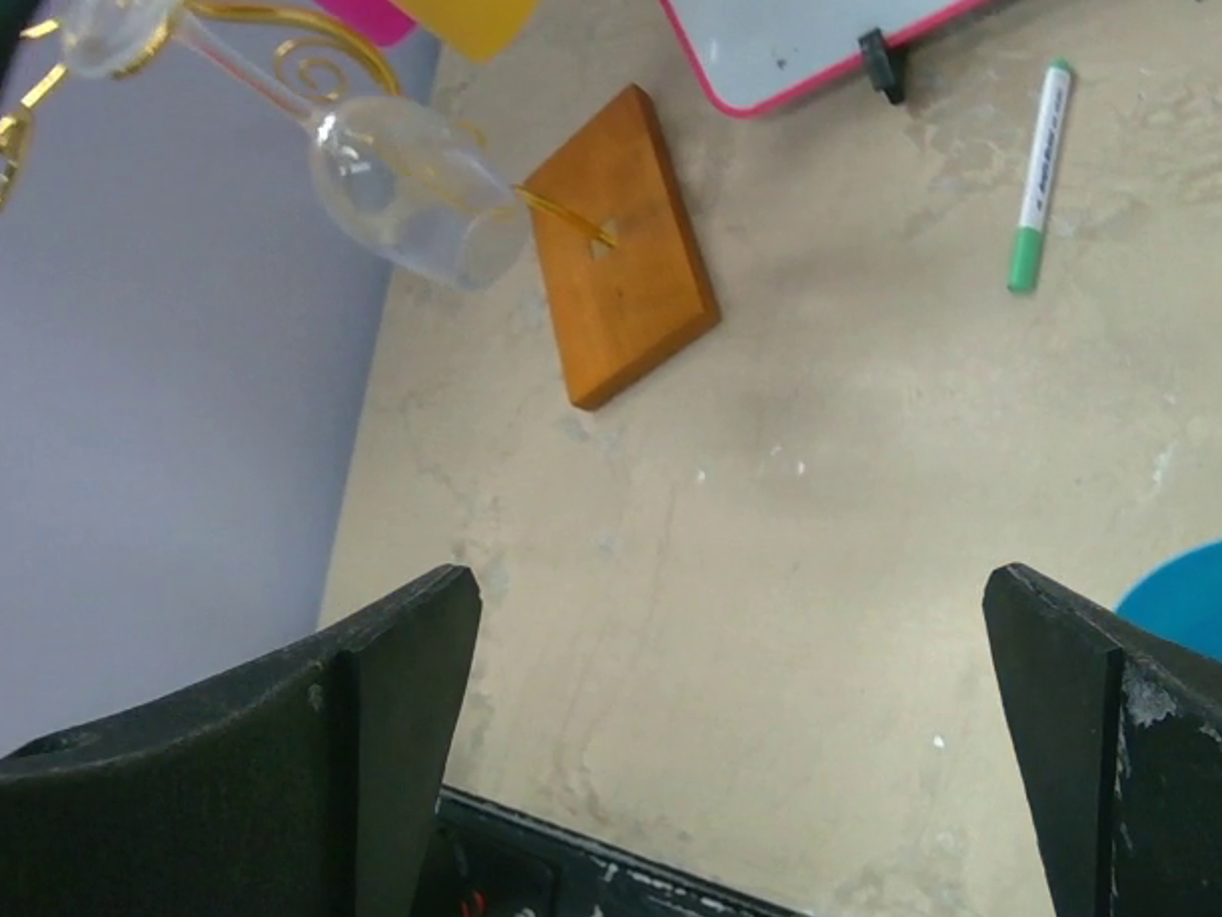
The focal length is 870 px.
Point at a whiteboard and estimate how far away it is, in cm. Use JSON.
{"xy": [773, 48], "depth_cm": 50.1}
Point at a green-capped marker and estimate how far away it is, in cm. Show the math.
Position in the image: (1055, 94)
Edge pixels: (1020, 293), (1061, 59)
Size in pixels = √((1061 − 1020)² + (293 − 59)²) = 238 px
Physical size ≈ 12.5 cm
Depth = focal length × physical size ÷ size in pixels = 870 × 12.5 ÷ 238 = 45.7 cm
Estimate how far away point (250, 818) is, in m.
0.080
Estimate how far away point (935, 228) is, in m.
0.472
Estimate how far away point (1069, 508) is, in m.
0.400
